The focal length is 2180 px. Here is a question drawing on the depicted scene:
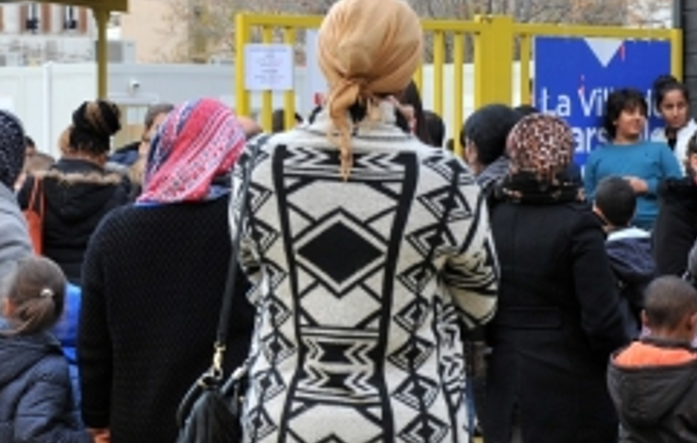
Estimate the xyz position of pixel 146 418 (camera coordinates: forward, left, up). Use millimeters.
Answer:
(5787, 538, -524)

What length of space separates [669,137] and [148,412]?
295 inches

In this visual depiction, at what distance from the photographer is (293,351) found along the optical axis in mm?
4453

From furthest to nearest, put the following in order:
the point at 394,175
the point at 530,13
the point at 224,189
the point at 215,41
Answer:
1. the point at 215,41
2. the point at 530,13
3. the point at 224,189
4. the point at 394,175

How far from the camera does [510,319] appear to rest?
7.35 m

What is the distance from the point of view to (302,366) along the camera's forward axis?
444cm

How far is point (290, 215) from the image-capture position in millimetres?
4437

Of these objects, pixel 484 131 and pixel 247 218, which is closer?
pixel 247 218

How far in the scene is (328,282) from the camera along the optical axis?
14.5ft

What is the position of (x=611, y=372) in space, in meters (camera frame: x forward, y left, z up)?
(7.01, -0.83, -0.48)

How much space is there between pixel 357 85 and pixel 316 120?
122 mm

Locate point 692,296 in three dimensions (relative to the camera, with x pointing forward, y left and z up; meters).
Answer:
(6.96, -1.08, -0.24)

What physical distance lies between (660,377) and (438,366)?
250cm

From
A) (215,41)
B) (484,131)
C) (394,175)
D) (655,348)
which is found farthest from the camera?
(215,41)

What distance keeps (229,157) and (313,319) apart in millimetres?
1474

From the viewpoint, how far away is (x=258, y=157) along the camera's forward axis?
451cm

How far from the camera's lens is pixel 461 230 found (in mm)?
4448

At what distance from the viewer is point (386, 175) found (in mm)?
4439

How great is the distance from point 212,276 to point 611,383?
176 cm

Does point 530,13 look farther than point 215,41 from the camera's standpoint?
No

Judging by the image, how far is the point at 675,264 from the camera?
893 centimetres

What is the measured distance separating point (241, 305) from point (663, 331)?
1793mm

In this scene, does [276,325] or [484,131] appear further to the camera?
[484,131]
